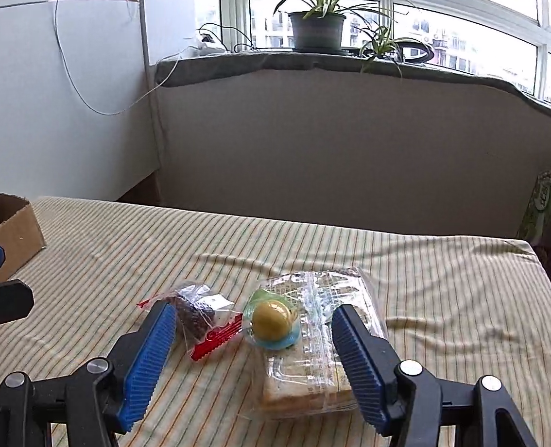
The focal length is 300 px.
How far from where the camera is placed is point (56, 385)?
5.8cm

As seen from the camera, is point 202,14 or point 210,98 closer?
point 210,98

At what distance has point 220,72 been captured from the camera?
65.3cm

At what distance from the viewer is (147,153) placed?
0.776m

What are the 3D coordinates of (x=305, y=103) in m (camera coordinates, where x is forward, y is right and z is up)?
(0.644, 0.072, 0.273)

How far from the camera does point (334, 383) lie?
0.143 m

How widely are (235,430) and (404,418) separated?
0.447ft

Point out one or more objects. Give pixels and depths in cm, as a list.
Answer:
- cardboard box (1, 225): 22.7 cm
- potted plant (317, 26): 60.8 cm
- white cabinet (21, 94): 35.1 cm
- table (443, 274): 26.7 cm

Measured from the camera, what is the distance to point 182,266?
283mm

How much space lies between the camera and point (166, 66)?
667mm

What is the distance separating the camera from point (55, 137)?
18.10 inches

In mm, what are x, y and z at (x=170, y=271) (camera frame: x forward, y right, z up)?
(275, -101, -46)

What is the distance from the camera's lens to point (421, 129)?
605 millimetres

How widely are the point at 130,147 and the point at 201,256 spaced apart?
22.08 inches

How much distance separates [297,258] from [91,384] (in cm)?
24.5

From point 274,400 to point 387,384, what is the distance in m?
0.101

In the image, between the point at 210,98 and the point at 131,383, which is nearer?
the point at 131,383

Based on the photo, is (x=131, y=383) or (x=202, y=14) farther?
(x=202, y=14)
